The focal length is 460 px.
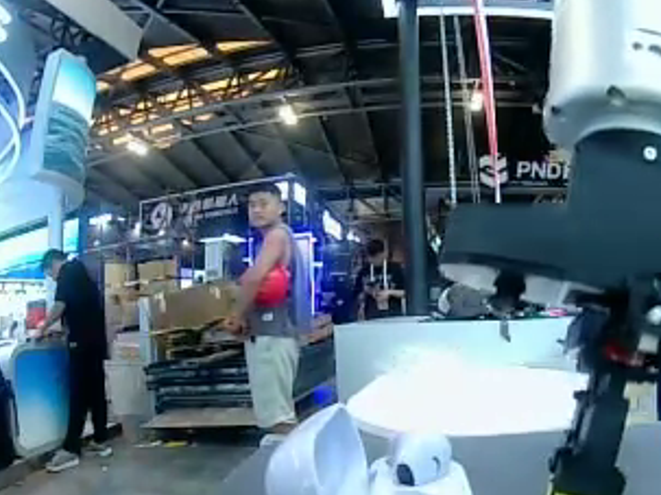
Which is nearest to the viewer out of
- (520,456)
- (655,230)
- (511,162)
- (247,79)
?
(655,230)

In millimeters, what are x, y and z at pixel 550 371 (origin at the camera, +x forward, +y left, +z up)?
(1132, -608, -331)

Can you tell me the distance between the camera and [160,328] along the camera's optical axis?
321.3 cm

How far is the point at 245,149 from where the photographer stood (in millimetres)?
6389

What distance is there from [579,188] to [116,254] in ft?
20.95

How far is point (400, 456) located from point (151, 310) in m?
3.51

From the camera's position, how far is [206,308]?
311.1 cm

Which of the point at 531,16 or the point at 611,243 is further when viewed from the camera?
the point at 531,16

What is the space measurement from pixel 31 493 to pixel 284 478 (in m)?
2.77

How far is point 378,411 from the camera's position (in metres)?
0.85

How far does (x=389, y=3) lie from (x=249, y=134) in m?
3.73

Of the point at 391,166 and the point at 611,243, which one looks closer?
the point at 611,243

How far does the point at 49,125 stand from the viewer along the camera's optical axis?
2.64m

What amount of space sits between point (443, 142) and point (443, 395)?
182.45 inches

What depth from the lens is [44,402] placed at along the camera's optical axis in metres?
2.38

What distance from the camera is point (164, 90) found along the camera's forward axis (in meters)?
5.79

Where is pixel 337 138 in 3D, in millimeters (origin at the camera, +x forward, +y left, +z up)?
(6116, -52, 1480)

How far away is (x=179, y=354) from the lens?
10.205 feet

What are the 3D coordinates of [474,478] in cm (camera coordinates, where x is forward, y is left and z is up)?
(42.9, -15.1, -24.6)

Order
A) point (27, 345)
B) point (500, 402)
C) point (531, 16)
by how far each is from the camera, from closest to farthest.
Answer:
point (500, 402), point (27, 345), point (531, 16)

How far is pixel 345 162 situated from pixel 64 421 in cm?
462.9

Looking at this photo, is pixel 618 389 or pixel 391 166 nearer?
pixel 618 389

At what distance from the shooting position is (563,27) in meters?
0.19
